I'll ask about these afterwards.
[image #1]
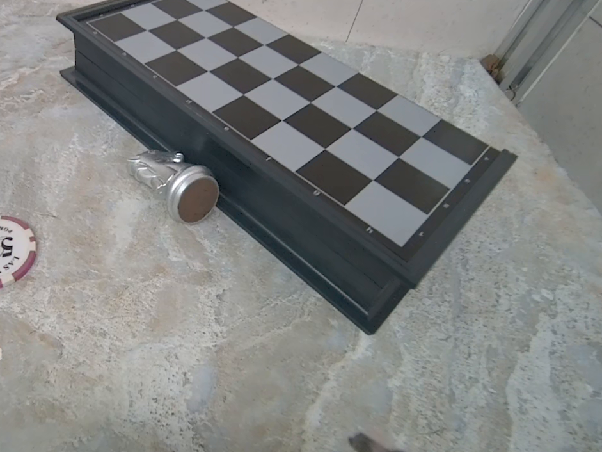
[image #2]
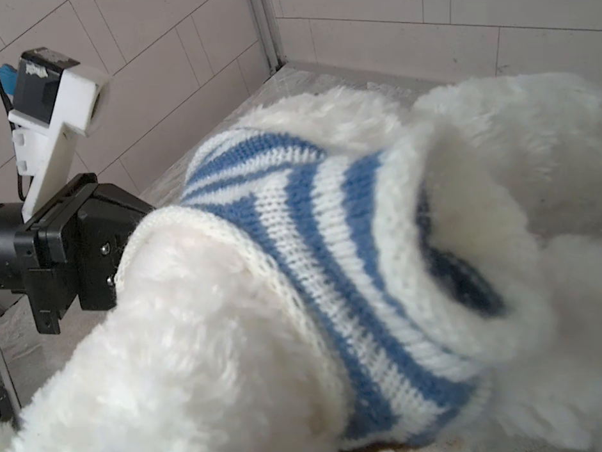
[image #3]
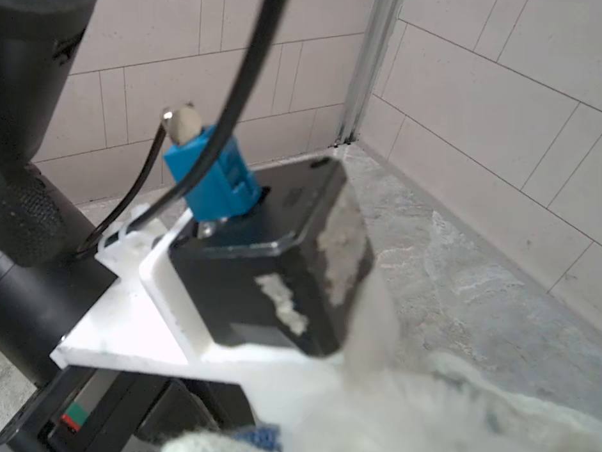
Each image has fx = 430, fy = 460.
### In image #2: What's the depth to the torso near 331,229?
It's roughly 4.2 in from the lens.

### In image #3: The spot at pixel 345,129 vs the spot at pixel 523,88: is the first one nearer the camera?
No

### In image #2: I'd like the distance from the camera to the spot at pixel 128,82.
It's 28.3 in away.

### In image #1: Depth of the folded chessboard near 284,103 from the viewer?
Somewhere near 9.9 in.

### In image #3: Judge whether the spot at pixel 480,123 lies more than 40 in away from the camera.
No

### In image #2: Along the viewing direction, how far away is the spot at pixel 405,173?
Its depth is about 4.0 in.

